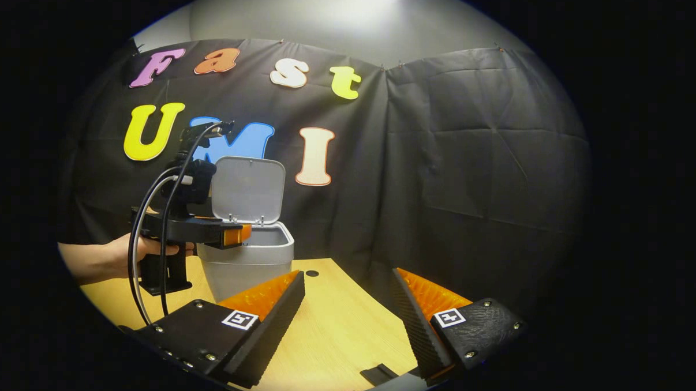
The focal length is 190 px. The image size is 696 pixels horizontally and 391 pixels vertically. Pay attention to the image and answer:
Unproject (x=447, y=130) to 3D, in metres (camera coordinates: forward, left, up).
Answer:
(0.702, -0.455, 0.337)

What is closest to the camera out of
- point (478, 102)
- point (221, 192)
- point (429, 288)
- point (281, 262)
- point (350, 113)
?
point (429, 288)

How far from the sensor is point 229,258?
0.280 meters

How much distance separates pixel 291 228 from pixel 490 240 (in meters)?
0.862

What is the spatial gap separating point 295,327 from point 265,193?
0.458 metres

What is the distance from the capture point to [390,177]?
93.0 cm

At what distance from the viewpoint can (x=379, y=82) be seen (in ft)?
3.043

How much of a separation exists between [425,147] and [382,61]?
82.3 centimetres

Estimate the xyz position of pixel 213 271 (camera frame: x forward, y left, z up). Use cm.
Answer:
(26.7, 27.3, -17.6)

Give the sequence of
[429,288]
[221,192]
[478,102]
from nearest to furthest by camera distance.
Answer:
[429,288] < [221,192] < [478,102]

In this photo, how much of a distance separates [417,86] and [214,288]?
1266mm

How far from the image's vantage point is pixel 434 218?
74.9 cm

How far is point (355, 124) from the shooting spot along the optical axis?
0.894 meters

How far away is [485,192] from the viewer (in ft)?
1.922

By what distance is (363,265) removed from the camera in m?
1.003

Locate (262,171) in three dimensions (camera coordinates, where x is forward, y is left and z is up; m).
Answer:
(0.458, 0.233, 0.074)

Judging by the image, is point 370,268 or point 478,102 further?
point 370,268

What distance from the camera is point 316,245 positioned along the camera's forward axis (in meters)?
0.866

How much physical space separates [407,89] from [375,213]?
83.8 centimetres

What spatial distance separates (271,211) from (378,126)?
30.23 inches

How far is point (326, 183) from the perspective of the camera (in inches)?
33.49

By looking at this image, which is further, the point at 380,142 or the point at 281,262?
the point at 380,142
